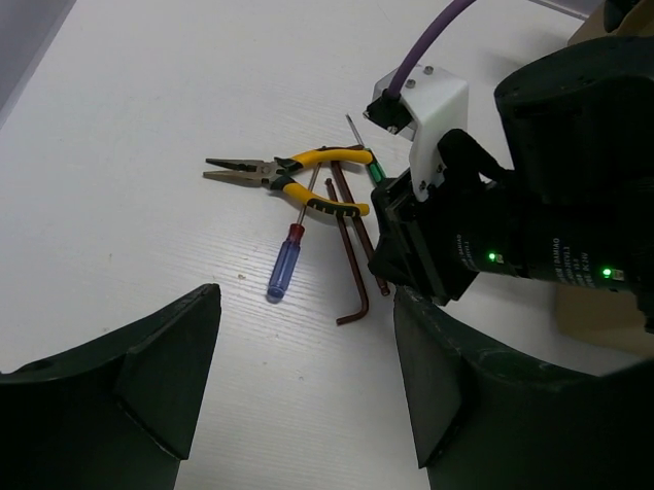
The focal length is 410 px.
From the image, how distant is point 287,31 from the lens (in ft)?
1.540

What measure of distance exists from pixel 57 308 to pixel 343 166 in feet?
0.966

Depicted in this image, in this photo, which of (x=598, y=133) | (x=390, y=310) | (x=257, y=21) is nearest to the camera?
(x=598, y=133)

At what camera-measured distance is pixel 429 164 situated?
24.7 cm

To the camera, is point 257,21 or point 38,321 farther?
point 257,21

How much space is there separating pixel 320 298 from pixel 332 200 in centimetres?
9.9

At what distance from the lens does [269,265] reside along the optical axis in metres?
0.377

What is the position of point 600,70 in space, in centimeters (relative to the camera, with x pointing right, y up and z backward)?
(10.4, 6.6, -15.4)

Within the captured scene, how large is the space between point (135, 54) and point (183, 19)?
71mm

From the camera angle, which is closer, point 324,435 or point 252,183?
point 324,435

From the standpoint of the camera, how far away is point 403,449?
1.148 feet

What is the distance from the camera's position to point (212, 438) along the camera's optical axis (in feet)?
1.060

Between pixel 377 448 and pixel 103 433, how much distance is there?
32.1 cm

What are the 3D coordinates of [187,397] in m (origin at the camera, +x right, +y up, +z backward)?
(-0.040, -0.044, -0.115)

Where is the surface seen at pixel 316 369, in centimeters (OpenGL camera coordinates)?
(-0.9, -11.0, -35.7)

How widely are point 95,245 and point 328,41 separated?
340 millimetres

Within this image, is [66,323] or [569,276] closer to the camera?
[569,276]

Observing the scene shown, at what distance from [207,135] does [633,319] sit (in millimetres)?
412

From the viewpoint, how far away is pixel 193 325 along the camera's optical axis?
0.119 meters

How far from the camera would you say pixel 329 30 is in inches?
18.95

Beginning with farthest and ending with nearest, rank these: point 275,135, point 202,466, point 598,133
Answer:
point 275,135
point 202,466
point 598,133

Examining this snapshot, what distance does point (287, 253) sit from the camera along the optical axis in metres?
0.373

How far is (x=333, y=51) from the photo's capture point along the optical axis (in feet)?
1.550
